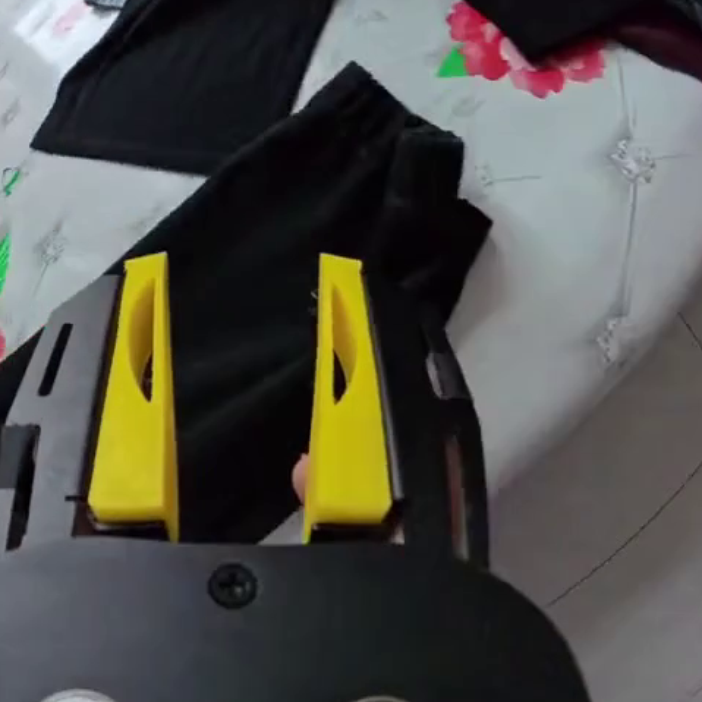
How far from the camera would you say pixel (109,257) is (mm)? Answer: 319mm
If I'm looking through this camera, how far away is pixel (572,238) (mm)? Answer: 270mm
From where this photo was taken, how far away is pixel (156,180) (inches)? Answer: 12.7in
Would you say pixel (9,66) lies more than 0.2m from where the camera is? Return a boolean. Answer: true
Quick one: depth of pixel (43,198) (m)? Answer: 0.347m
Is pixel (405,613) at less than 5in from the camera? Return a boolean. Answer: true
